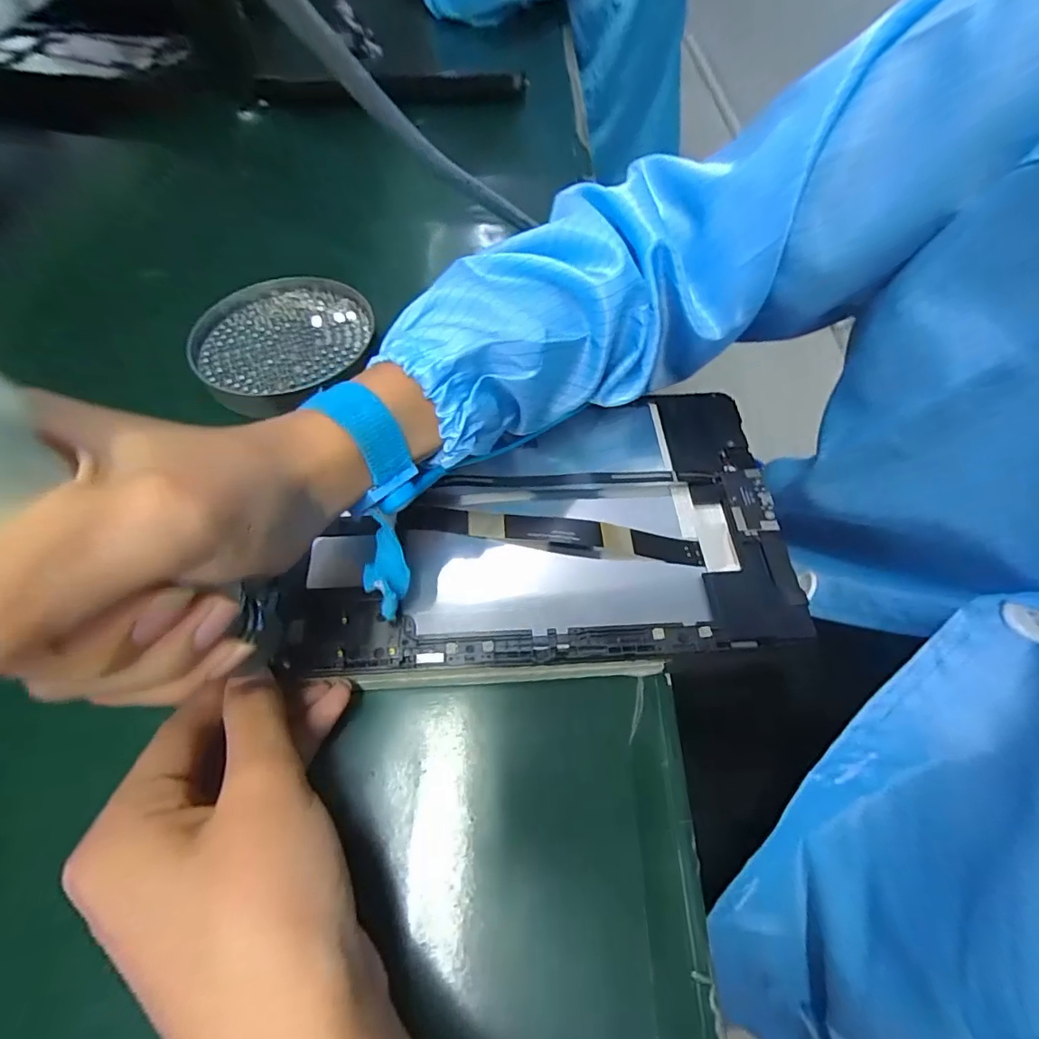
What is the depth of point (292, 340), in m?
0.327
